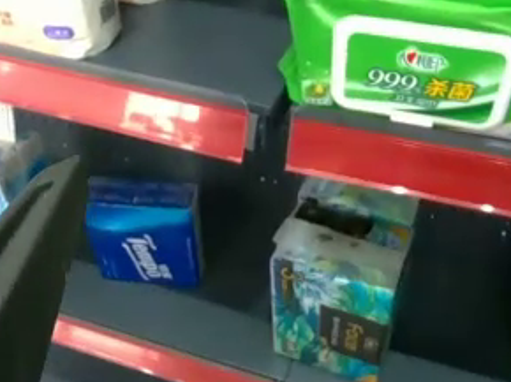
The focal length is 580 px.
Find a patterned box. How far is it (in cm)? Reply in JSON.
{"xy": [342, 294], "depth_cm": 59.1}
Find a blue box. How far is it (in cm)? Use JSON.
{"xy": [140, 229], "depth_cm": 73.1}
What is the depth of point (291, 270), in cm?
59.8
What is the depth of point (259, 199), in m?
0.91
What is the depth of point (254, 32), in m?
0.51
